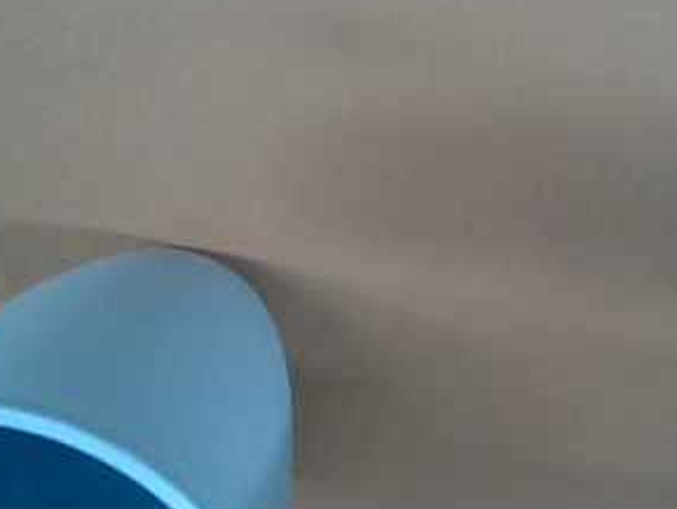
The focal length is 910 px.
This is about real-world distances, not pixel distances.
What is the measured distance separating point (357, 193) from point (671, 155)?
0.073 m

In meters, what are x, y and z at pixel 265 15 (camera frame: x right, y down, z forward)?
(-0.016, -0.052, 0.203)

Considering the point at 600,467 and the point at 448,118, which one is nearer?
the point at 448,118

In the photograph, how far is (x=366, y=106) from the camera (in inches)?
8.17

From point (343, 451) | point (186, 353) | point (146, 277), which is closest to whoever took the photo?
point (186, 353)

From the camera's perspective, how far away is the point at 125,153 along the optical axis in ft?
0.707

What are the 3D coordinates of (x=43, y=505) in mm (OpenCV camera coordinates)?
(-65, 56, 201)

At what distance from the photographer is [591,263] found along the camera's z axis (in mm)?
215

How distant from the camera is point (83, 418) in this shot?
4.94 inches

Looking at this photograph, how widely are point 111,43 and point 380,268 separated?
0.080 m

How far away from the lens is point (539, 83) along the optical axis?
0.665ft

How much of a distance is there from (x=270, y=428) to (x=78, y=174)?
86mm

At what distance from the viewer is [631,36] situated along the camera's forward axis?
0.198 m

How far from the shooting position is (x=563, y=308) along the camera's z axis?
219mm

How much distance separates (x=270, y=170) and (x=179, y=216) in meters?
0.025

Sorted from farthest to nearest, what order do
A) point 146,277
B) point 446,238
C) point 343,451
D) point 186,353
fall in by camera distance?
point 343,451, point 446,238, point 146,277, point 186,353

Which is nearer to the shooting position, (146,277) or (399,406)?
(146,277)

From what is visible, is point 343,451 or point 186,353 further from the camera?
point 343,451

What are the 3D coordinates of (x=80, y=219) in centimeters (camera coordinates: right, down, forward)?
(-6.1, -0.8, 22.1)

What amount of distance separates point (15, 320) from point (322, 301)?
0.265ft

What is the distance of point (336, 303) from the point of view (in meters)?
0.223

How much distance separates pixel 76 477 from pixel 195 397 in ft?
0.257

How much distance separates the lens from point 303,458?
23.8cm
